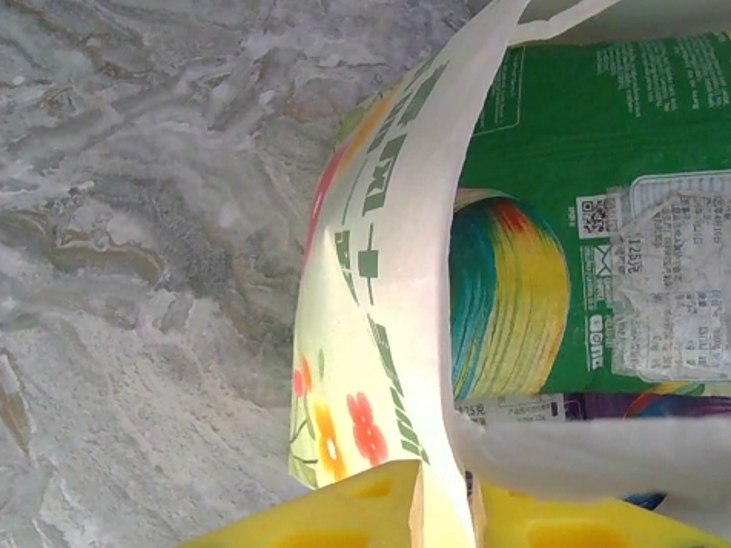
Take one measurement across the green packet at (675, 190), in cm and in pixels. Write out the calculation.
True span ≈ 10.6 cm
Endpoints: (672, 39), (680, 392)
Apparent span = √((680 - 672)² + (392 - 39)²) = 353 px
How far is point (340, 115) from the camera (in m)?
0.37
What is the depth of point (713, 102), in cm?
16.7
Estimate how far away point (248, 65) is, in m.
0.36
